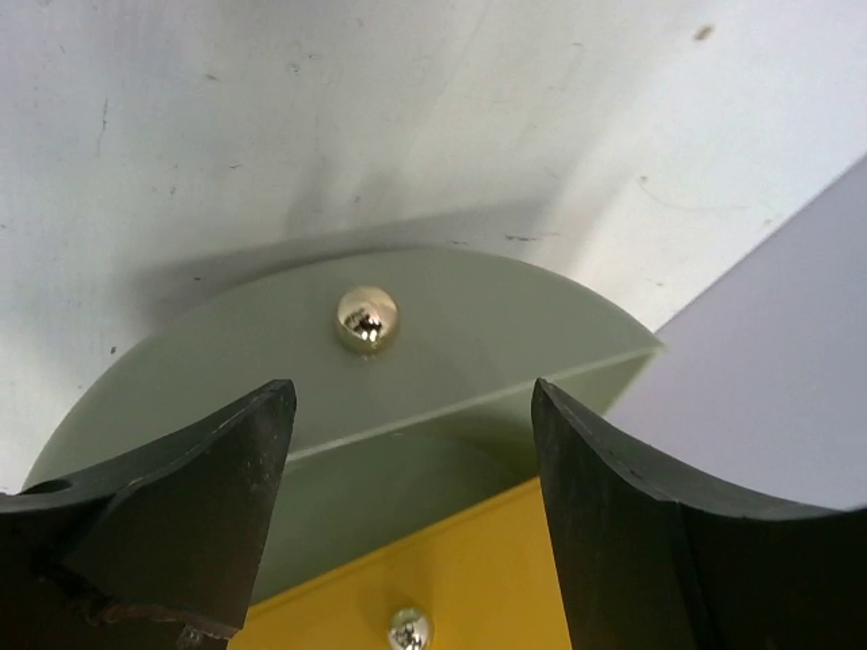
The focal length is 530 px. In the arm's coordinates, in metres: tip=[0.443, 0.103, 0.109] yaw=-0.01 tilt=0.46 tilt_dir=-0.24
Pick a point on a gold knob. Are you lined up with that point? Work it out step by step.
Gold knob: at (369, 318)
Where the gripper would land: (313, 194)
Offset right in the image: about -0.001 m
Offset up in the image: about -0.009 m
Image right, in the arm's axes = (cos(yaw), sin(yaw)) = (cos(-0.01), sin(-0.01)) = (1.000, -0.010)
Image up, in the arm's axes = (-sin(yaw), cos(yaw)) = (0.010, 1.000)
Move = offset right * image right + offset up * image up = -0.001 * (1.000, -0.010) + (-0.009) * (0.010, 1.000) = (-0.001, -0.009) m
New position = tip + move = (0.443, 0.103) + (-0.001, -0.009) = (0.442, 0.094) m
Distance to move = sqrt((-0.001)^2 + (-0.009)^2) = 0.009 m
Lined up (within 0.02 m)? 0.009 < 0.02, so yes
